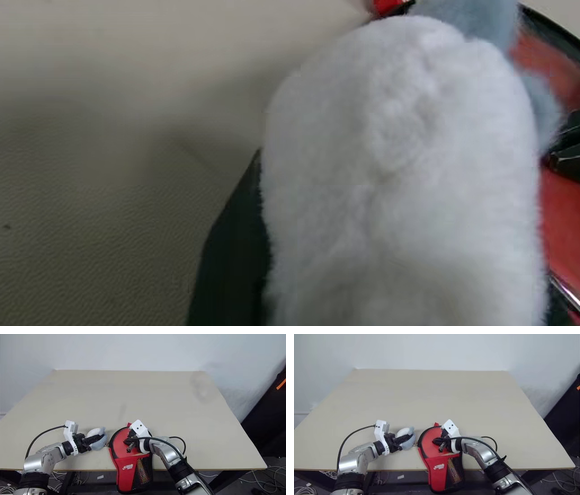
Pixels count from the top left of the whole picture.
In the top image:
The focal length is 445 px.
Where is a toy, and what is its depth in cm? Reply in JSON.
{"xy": [410, 185], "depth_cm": 5.6}
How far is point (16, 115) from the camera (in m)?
0.102
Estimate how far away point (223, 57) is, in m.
0.141
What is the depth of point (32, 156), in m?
0.098
